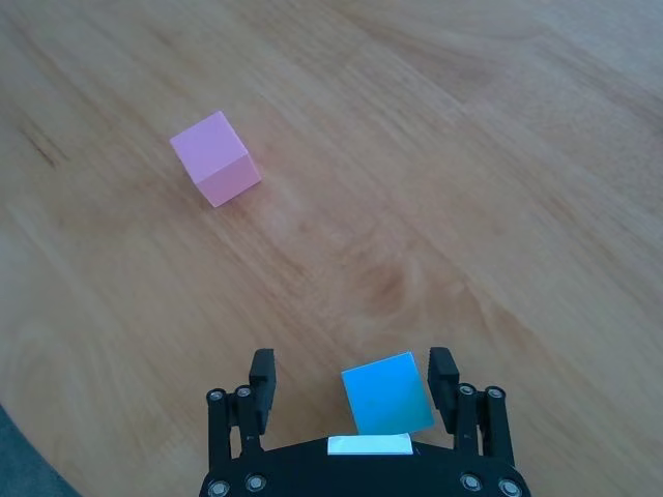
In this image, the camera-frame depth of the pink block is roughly 19.8 centimetres.
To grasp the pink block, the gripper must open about 3.0 centimetres.
